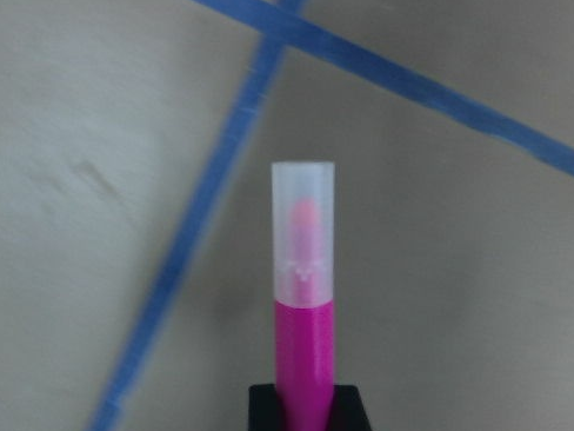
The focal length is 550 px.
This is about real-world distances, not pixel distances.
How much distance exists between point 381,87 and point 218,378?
0.438 ft

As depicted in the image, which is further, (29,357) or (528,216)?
(528,216)

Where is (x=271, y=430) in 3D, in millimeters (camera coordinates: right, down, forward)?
(-4, 52, 130)

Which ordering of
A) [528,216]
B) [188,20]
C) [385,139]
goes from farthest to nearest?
1. [528,216]
2. [385,139]
3. [188,20]

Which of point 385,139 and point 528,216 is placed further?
point 528,216

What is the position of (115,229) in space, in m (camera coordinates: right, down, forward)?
(-0.064, 0.005, 0.201)

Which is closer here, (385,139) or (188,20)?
(188,20)

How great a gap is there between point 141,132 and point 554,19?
165 mm

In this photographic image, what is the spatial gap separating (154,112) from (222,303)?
78 millimetres

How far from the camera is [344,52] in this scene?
205 millimetres

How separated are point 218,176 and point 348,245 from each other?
6.0 cm

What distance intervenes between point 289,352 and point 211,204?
82mm

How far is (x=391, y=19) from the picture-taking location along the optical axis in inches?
8.09

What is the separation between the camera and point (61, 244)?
198 mm

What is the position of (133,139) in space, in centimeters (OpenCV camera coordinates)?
(-5.5, -2.7, 19.5)

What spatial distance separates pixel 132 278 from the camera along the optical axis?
8.13 inches

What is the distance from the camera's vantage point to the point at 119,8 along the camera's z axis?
18.5 cm

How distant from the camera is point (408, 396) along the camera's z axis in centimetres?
24.5

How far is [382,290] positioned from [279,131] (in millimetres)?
80

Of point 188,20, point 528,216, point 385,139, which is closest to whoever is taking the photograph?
point 188,20

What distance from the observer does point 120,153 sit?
195 mm

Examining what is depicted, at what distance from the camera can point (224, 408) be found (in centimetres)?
22.7

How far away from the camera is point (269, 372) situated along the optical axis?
0.747 feet
